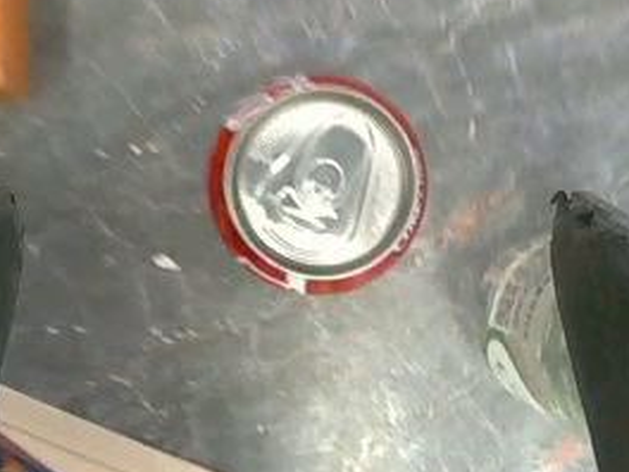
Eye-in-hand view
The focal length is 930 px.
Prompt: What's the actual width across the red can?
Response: Just about 2.5 in.

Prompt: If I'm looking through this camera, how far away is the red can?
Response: 10.3 in, roughly.

